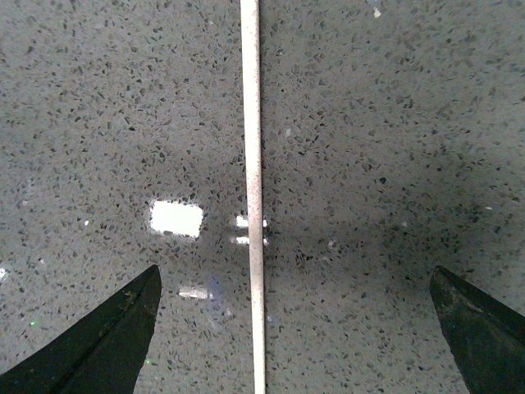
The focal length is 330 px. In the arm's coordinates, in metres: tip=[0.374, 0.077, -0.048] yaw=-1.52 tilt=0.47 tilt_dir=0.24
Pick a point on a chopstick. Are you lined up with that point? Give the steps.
Chopstick: at (253, 198)
Spot straight below the gripper: (290, 244)
Offset right in the picture ≈ -0.017 m
Offset up in the picture ≈ 0.021 m
Picture right, in the arm's axes = (cos(yaw), sin(yaw)) = (cos(-1.52), sin(-1.52)) = (0.051, -0.999)
Picture up, in the arm's axes = (-sin(yaw), cos(yaw)) = (0.999, 0.051)
Move = offset right × picture right + offset up × picture up = -0.017 × (0.051, -0.999) + 0.021 × (0.999, 0.051) = (0.020, 0.018) m
Goal = tip + move = (0.374, 0.077) + (0.020, 0.018) = (0.394, 0.095) m
Distance to move = √(0.020² + 0.018²) = 0.027 m
Lined up (within 0.02 m)? 0.027 ≥ 0.02, so no
